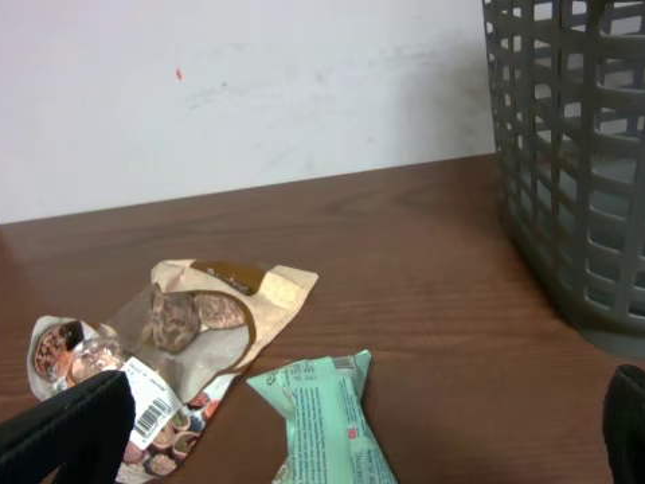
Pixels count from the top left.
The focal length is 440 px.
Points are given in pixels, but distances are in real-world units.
spatial distance point (554,241) to point (450,148)	33 cm.
measured depth of point (532,184)	32 cm.
more remote of point (450,148) and point (290,452)	Point (450,148).
lens-to-point (325,77) distance	56 cm.
measured depth of point (554,241)	30 cm.
3D dist point (290,452) to point (325,77)	46 cm.
point (495,191) depth (from camera)	51 cm.
point (534,377) observed depth	28 cm.
